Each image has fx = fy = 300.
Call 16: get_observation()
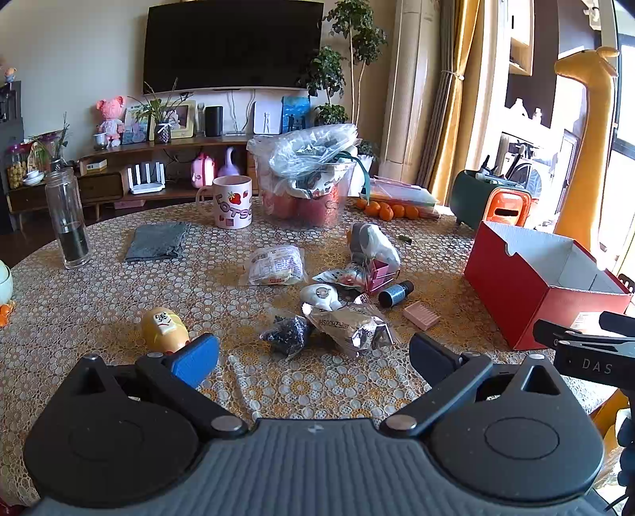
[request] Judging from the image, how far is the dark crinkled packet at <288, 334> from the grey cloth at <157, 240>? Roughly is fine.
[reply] approx 35 centimetres
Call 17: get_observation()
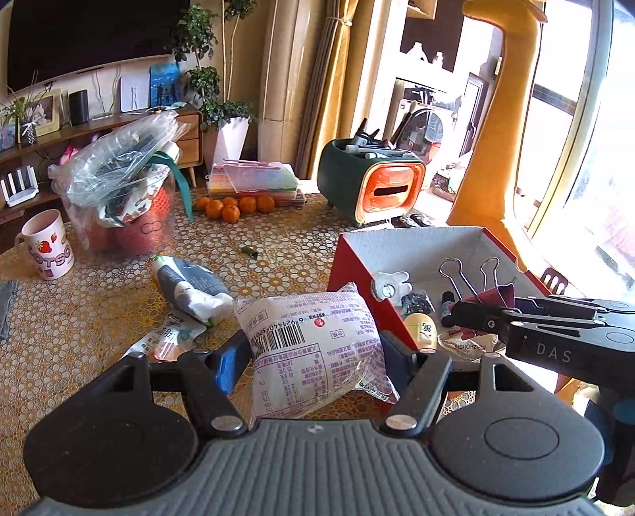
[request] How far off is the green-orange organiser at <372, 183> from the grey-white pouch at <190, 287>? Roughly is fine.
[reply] It's about 38 centimetres.
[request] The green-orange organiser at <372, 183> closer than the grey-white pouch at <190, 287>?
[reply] no
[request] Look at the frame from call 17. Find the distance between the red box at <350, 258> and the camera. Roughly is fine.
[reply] Approximately 35 centimetres.
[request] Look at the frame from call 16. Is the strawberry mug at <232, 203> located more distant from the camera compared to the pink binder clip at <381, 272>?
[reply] yes
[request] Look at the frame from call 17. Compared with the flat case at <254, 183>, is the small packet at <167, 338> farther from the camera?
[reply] no
